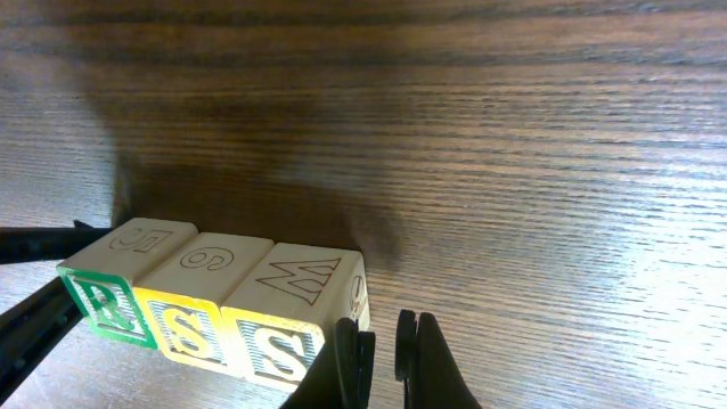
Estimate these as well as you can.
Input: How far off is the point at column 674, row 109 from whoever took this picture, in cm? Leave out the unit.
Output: 7.3
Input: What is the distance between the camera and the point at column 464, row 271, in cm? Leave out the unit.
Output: 10.5
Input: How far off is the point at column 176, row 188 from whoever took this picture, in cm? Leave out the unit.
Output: 12.4
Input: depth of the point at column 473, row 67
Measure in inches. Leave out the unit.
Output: 3.2
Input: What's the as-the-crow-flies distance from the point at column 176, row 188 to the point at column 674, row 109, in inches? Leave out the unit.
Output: 5.4
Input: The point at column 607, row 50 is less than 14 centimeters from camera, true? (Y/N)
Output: Y.
